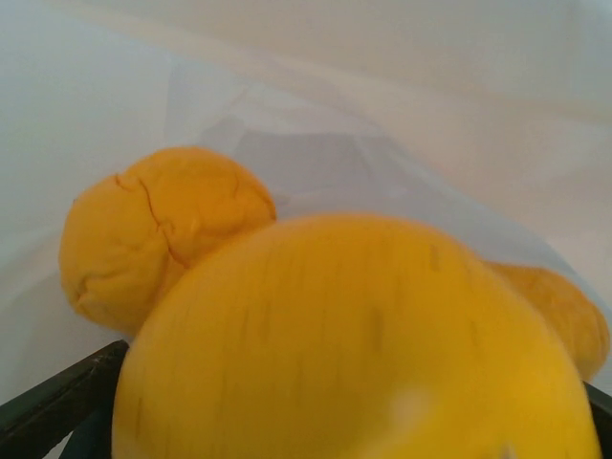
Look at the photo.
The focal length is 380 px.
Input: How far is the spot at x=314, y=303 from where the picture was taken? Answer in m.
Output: Roughly 0.069 meters.
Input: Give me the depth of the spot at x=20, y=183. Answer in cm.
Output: Roughly 17.3 centimeters.
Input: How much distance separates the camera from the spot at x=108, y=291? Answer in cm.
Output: That's 9.7 centimeters.
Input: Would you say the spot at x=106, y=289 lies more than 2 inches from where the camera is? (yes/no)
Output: yes
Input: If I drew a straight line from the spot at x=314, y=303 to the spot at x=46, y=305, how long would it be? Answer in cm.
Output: 12.4 centimeters or so.
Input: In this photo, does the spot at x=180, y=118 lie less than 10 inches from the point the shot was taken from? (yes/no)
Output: yes
